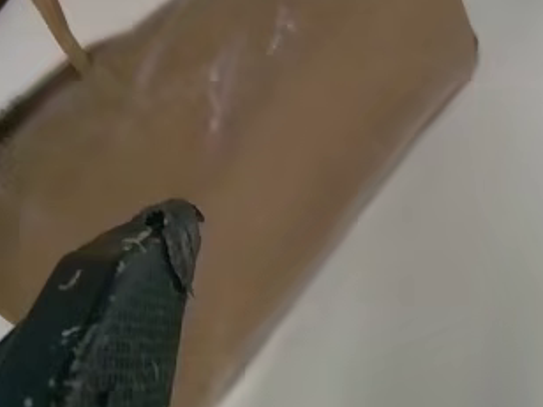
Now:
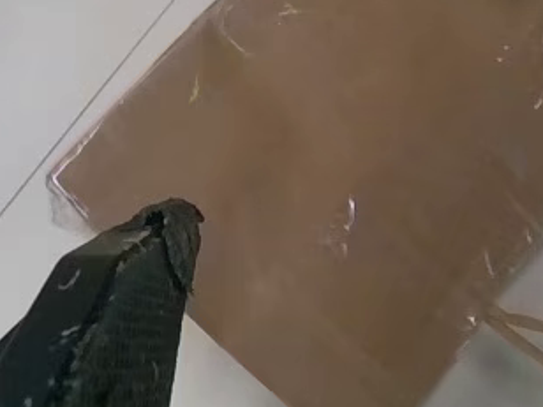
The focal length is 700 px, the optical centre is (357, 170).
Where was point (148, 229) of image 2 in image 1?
on the gripper
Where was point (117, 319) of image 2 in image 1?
on the gripper
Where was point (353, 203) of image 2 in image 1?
moved
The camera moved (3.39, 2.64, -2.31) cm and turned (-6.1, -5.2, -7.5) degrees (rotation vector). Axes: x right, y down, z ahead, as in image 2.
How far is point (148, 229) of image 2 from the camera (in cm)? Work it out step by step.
In image 1: it moves with the camera, so can't triangulate
Depth by eye ≈ 8.9 cm
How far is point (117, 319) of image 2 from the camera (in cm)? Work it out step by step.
In image 1: it moves with the camera, so can't triangulate
Depth by eye ≈ 7.3 cm
